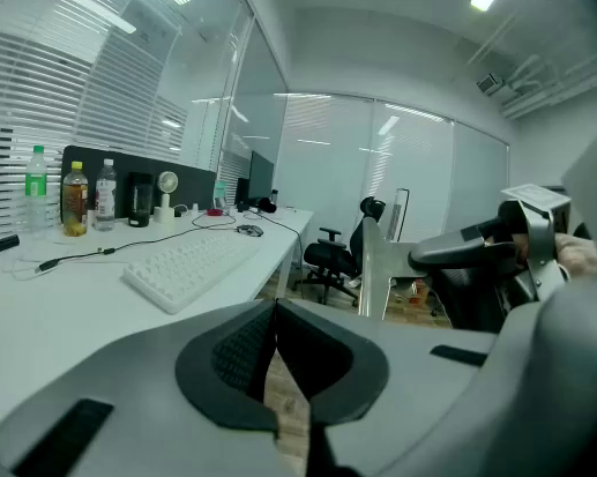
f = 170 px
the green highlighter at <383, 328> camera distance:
Not found.
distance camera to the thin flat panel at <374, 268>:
7.2 inches.
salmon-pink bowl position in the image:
Salmon-pink bowl not found.
